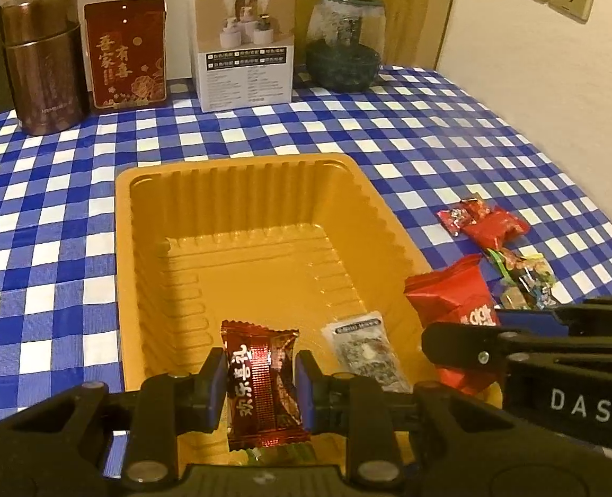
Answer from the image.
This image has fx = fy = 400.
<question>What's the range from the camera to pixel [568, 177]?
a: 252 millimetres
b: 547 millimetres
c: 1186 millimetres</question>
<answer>b</answer>
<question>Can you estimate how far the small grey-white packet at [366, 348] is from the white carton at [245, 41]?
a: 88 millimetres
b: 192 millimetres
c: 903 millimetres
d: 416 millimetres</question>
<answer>d</answer>
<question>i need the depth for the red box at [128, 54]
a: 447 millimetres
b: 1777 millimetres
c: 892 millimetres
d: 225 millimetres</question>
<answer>a</answer>
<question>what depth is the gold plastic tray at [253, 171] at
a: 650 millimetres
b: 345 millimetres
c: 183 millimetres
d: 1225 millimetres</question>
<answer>b</answer>
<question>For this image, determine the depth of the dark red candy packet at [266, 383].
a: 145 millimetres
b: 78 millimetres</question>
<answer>a</answer>
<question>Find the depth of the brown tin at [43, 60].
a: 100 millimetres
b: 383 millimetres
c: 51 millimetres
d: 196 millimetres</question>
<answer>b</answer>
